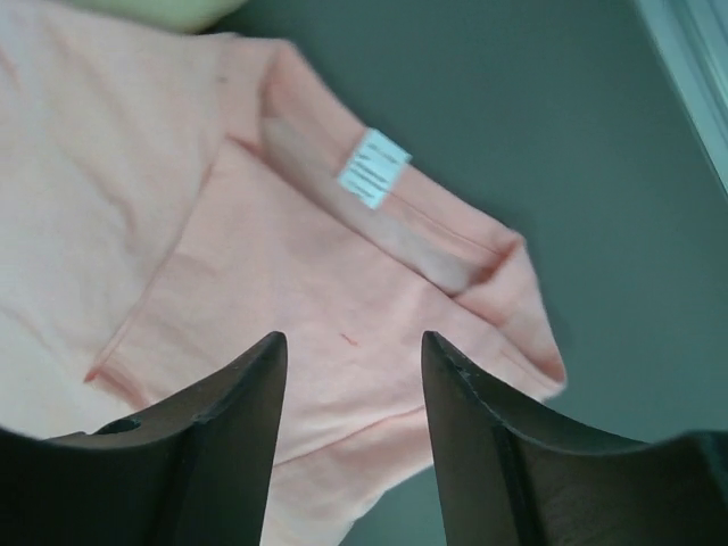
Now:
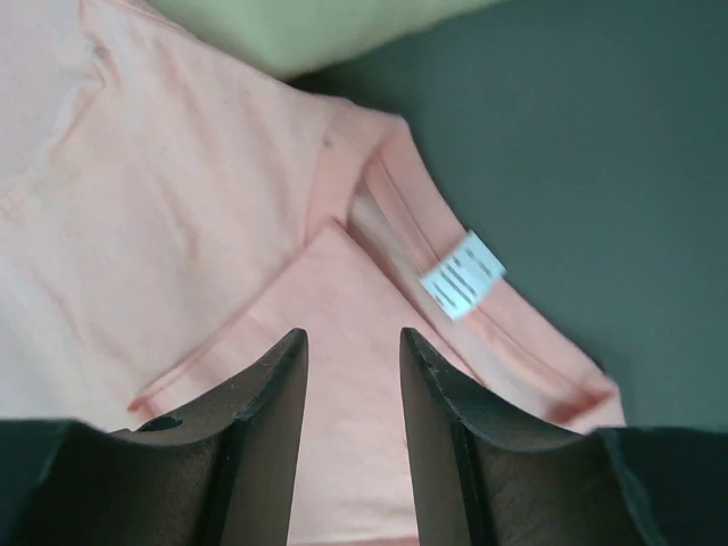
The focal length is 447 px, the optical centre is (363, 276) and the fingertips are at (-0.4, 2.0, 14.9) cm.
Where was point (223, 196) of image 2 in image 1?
[144, 159]
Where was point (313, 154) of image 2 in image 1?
[212, 93]
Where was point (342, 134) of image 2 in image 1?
[233, 68]
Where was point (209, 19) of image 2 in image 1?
out of view
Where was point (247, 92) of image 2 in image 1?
[138, 48]
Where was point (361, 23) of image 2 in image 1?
out of view
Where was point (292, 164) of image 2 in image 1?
[197, 108]
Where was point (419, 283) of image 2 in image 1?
[335, 183]
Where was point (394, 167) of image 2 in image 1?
[291, 86]
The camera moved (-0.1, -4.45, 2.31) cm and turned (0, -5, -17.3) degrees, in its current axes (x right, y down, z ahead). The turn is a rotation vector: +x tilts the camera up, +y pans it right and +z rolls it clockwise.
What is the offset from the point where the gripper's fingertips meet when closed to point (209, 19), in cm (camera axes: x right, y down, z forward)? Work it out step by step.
In image 1: out of view, so can't triangulate
Depth ≈ 18.3 cm
Right of the camera ≈ -6.4 cm
Down from the camera ≈ -10.7 cm
From the fingertips = (right, down, depth) - fingertips = (-6.4, -10.7, 18.3) - (-0.4, 2.0, 14.9) = (-6.0, -12.7, 3.4) cm
Is that point where the fingertips would close? no
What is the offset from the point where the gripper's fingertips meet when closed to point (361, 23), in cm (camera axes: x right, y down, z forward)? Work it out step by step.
In image 1: out of view, so can't triangulate
Depth ≈ 16.8 cm
Right of the camera = (x - centre x) · depth / focal length = (361 - 363) · 16.8 / 447 = -0.1 cm
Down from the camera = (y - centre y) · depth / focal length = (23 - 276) · 16.8 / 447 = -9.5 cm
From the fingertips = (right, down, depth) - fingertips = (-0.1, -9.5, 16.8) - (-0.4, 2.0, 14.9) = (0.3, -11.5, 1.9) cm
Is that point where the fingertips would close? no
